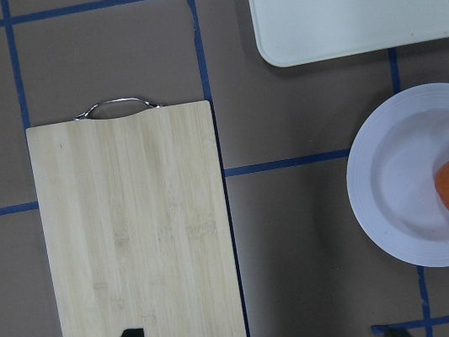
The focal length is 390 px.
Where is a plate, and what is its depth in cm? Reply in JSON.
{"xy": [429, 124], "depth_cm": 48.6}
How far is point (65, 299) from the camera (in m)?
0.518
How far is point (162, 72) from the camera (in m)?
0.506
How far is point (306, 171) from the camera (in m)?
0.509
